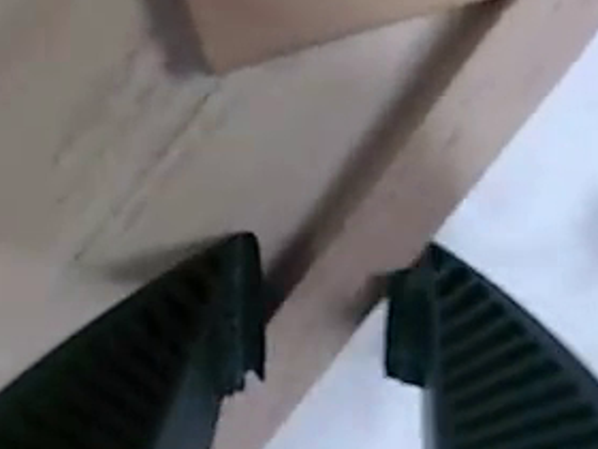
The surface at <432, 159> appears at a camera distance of 11.0 cm.
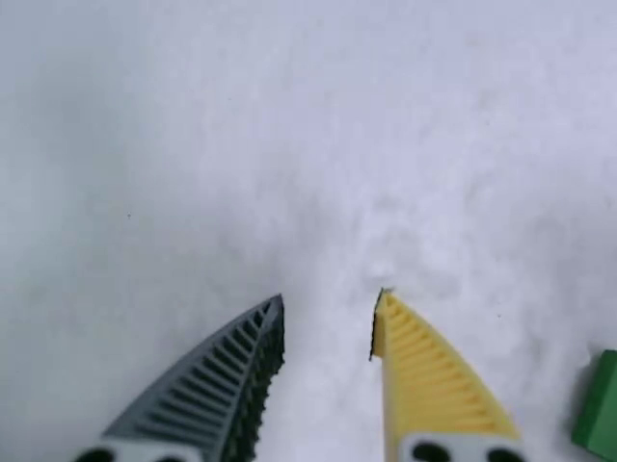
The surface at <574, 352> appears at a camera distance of 15.6 cm.
